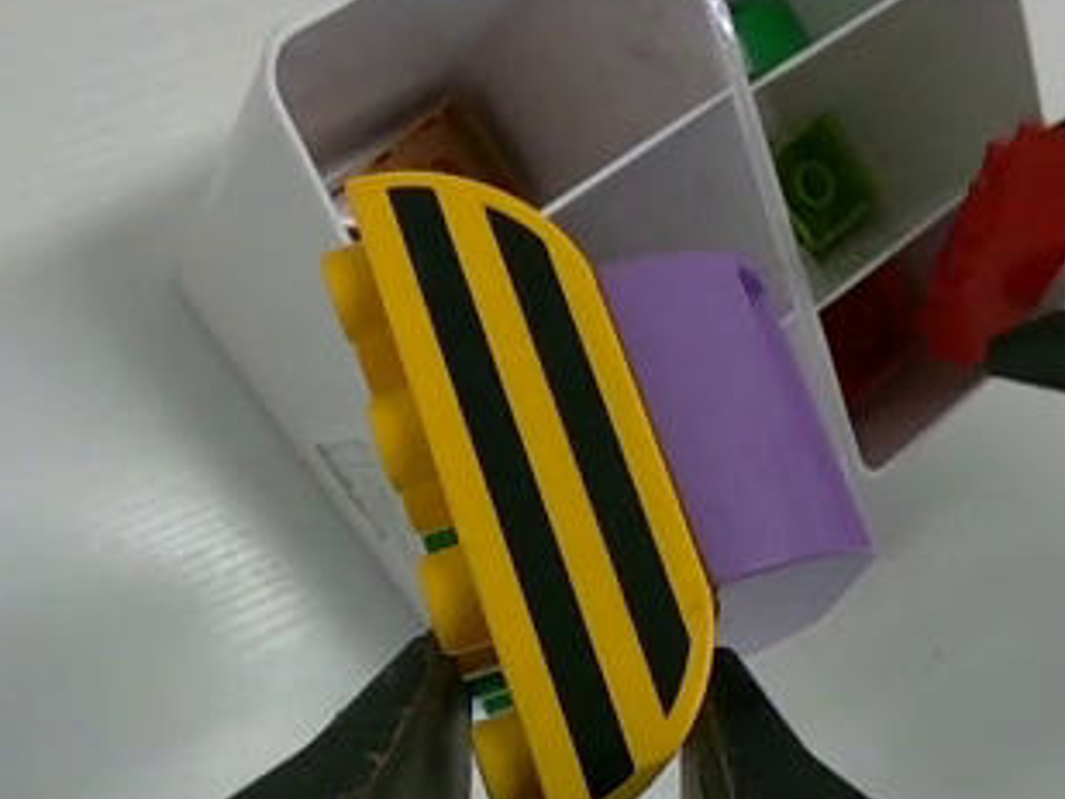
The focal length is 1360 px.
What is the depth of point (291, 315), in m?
0.282
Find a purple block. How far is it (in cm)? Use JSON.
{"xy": [739, 404], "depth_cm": 12.3}
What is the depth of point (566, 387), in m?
0.120
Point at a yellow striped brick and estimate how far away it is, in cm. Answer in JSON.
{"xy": [539, 483], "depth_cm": 11.7}
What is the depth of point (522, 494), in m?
0.117
